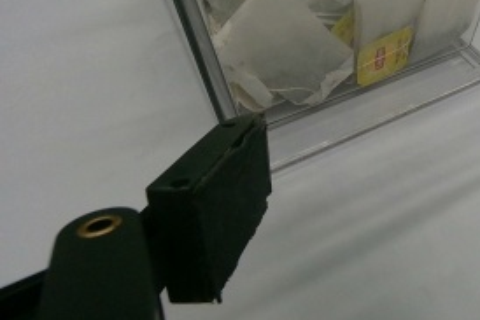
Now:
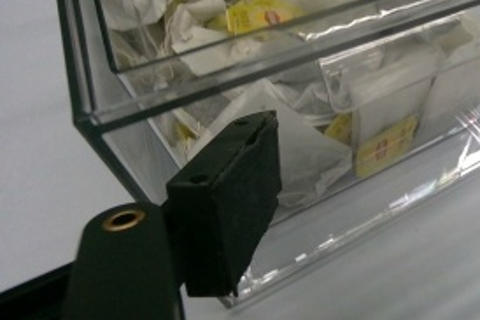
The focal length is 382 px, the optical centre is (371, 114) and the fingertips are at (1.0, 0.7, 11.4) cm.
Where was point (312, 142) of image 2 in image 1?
[320, 37]
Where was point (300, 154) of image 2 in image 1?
[309, 47]
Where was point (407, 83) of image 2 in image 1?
out of view
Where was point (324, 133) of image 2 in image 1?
[331, 31]
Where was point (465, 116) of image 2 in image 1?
[455, 39]
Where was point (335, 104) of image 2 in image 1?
out of view
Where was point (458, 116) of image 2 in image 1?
[449, 38]
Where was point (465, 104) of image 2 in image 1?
[455, 26]
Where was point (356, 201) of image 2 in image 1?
[357, 108]
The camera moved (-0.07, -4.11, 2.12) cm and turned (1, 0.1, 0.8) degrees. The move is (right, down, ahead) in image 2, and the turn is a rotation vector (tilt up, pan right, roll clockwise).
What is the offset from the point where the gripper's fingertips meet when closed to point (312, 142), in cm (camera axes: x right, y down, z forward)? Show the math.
Match in image 1: (320, 37)
Lens distortion: small
Without the rotation = (320, 37) rotated by (-1, -0.1, -0.8) degrees = (318, 45)
Parallax in y = 45 - 142 = -97 px
Pixels from centre = 45 - 114 = -69 px
Depth = (focal length * move down - pixels from centre * move ahead) / parallax = (382 * (-4.11) - (-69) * 2.12) / (-97) = (-1570.02 - (-146.28)) / (-97) = -1423.74 / (-97) = 14.7 cm
Right of the camera = (x - centre x) * depth / focal length = (312 - 371) * 14.7 / 382 = -2.3 cm
Down from the camera = (y - centre y) * depth / focal length = (142 - 114) * 14.7 / 382 = 1.1 cm
Offset = (right, down, depth) - fingertips = (-2.3, 1.1, 14.7) - (1.0, 0.7, 11.4) = (-3.3, 0.4, 3.3) cm
Between the fingers? no
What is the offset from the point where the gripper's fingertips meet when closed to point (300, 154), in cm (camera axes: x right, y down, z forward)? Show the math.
Match in image 1: (309, 47)
Lens distortion: small
Without the rotation = (309, 47) rotated by (-1, -0.1, -0.8) degrees = (308, 55)
Parallax in y = 55 - 154 = -99 px
Pixels from centre = 55 - 114 = -59 px
Depth = (focal length * move down - pixels from centre * move ahead) / parallax = (382 * (-4.11) - (-59) * 2.12) / (-99) = (-1570.02 - (-125.08)) / (-99) = -1444.94 / (-99) = 14.6 cm
Right of the camera = (x - centre x) * depth / focal length = (300 - 371) * 14.6 / 382 = -2.7 cm
Down from the camera = (y - centre y) * depth / focal length = (154 - 114) * 14.6 / 382 = 1.5 cm
Offset = (right, down, depth) - fingertips = (-2.7, 1.5, 14.6) - (1.0, 0.7, 11.4) = (-3.7, 0.8, 3.2) cm
Between the fingers? no
